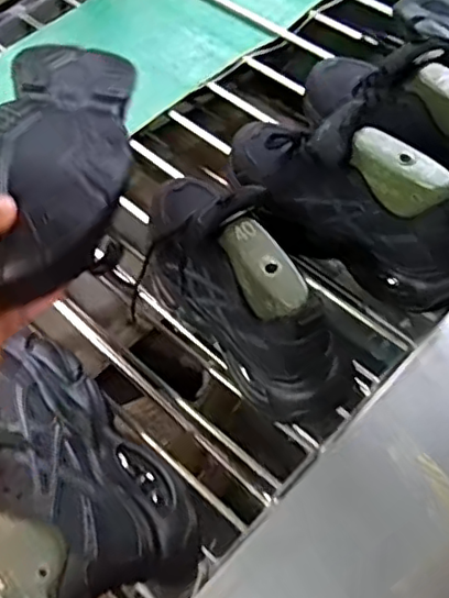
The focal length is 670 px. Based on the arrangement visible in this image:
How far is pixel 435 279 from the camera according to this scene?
65.1 centimetres

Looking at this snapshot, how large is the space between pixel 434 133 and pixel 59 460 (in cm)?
48.6

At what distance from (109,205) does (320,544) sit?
302 millimetres

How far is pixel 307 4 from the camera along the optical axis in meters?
1.033

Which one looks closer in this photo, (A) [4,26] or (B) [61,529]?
(B) [61,529]

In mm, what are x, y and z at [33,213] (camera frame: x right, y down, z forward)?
(-122, -55, 433)

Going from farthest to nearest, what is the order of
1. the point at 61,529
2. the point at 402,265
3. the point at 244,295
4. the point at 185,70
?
the point at 185,70
the point at 402,265
the point at 244,295
the point at 61,529

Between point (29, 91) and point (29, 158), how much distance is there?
0.109m

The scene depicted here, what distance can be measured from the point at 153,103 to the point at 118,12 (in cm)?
26.0

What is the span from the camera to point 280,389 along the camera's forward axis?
0.599 m

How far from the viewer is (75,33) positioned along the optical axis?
1.051 metres

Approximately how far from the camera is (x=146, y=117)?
0.903 meters

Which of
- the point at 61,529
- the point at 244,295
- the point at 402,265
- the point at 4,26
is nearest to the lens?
the point at 61,529

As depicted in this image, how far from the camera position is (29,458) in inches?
21.74

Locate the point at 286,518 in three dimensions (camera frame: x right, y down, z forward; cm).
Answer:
(4.9, 17.3, 52.5)

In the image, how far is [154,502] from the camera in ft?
1.785

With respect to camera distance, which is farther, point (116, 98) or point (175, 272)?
point (175, 272)

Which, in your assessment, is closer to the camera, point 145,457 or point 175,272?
point 145,457

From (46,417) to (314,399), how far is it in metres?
0.234

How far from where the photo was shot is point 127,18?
3.462 feet

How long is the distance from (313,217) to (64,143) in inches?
11.18

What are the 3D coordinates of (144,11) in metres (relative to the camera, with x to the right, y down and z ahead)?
(-0.125, -0.455, 1.056)

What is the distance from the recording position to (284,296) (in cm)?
53.7
